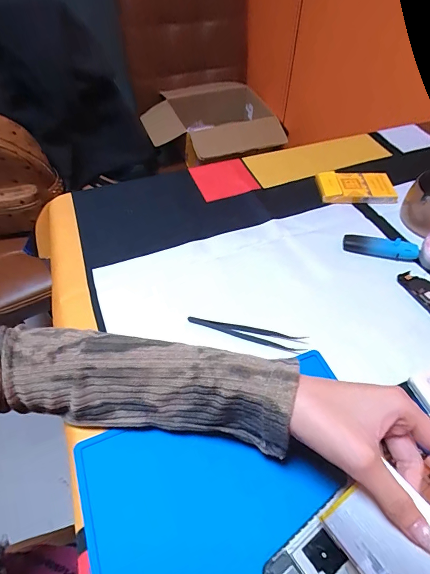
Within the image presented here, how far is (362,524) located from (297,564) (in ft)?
0.173

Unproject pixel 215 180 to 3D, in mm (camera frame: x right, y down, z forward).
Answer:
(1, -154, 503)

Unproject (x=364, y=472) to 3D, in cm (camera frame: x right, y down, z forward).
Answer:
(8.5, 10.5, 19.9)

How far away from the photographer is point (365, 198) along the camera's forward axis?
47.3cm

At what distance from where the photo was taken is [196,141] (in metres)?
0.988

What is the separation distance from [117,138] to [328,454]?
1.045 meters

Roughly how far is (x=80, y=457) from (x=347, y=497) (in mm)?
199

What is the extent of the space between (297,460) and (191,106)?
103.3 centimetres

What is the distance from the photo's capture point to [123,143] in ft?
3.459

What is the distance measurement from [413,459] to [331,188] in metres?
0.354

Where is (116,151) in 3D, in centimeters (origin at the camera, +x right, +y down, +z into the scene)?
(-28.8, -39.8, 102.2)

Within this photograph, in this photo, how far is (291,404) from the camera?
217 mm

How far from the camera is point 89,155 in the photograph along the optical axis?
3.184 feet

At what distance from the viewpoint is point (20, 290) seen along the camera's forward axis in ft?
2.678

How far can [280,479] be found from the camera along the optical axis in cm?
26.6

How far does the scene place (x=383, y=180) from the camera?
0.483 metres

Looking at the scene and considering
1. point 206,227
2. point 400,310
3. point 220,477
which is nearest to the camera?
point 220,477

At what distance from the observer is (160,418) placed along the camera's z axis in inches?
10.72

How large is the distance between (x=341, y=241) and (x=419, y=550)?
0.309 m

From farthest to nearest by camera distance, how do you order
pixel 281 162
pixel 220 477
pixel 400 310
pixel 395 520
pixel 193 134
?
pixel 193 134, pixel 281 162, pixel 400 310, pixel 220 477, pixel 395 520

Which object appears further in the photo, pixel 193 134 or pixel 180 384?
pixel 193 134

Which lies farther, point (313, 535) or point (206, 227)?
point (206, 227)
